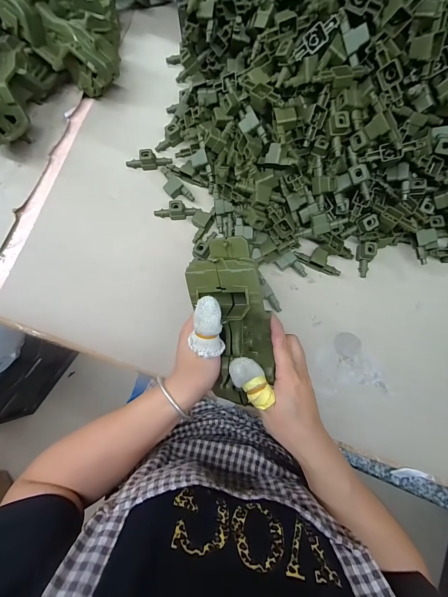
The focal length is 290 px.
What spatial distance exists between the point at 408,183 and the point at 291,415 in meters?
0.31

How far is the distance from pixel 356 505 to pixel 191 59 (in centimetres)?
62.5

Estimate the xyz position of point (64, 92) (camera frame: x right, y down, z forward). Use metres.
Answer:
(-0.264, -0.340, 0.483)

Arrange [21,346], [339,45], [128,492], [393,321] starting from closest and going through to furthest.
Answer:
[128,492], [339,45], [393,321], [21,346]

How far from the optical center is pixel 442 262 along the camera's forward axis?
413mm

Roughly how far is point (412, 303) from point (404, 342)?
5.5 centimetres

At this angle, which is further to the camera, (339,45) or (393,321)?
(393,321)

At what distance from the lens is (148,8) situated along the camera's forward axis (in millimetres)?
499

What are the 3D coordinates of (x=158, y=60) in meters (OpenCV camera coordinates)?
(-0.108, -0.389, 0.479)

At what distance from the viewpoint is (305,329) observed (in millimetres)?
397

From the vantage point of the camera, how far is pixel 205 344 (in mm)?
294

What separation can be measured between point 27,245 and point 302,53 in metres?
0.44

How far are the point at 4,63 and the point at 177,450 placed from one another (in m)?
0.59

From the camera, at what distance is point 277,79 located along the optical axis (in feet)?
1.18

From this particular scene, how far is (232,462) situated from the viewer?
377 mm

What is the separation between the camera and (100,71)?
41.6 cm

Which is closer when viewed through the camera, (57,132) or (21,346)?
(57,132)

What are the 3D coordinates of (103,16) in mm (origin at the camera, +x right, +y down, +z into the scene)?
(-177, -414, 430)

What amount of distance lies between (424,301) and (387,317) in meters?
0.06

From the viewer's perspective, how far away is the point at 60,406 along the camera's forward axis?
1.15 meters

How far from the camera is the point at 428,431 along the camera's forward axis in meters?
0.38

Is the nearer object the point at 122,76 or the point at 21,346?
the point at 122,76

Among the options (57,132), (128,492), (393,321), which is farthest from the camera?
(57,132)
